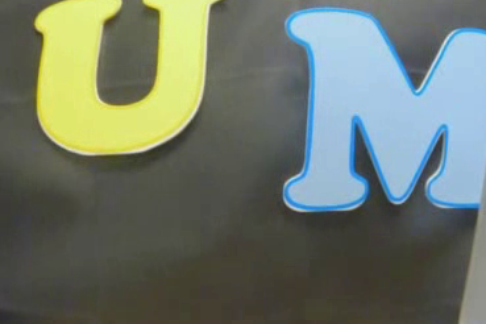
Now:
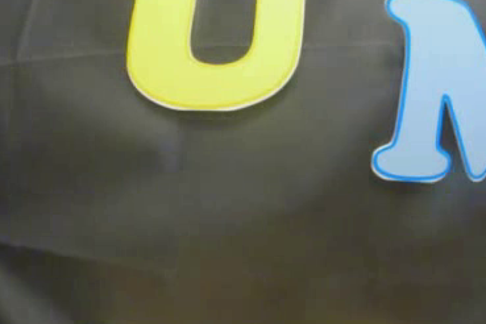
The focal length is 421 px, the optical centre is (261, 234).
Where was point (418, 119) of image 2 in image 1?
[328, 144]
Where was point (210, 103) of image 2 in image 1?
[117, 146]
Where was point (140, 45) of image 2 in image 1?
[48, 89]
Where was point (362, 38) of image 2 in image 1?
[269, 64]
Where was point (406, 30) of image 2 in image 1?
[309, 52]
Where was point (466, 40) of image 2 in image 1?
[375, 55]
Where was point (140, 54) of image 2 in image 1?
[49, 99]
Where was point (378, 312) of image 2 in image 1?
out of view
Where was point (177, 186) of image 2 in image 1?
[92, 231]
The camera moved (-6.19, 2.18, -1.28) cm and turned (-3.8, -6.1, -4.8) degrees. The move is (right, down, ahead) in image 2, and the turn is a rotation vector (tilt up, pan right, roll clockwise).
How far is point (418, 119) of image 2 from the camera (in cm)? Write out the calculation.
Match in image 1: (328, 144)
Lens distortion: too large to triangulate
Estimated depth ≈ 60.6 cm
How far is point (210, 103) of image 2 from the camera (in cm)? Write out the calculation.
Match in image 1: (117, 146)
Lens distortion: too large to triangulate
Estimated depth ≈ 65.9 cm
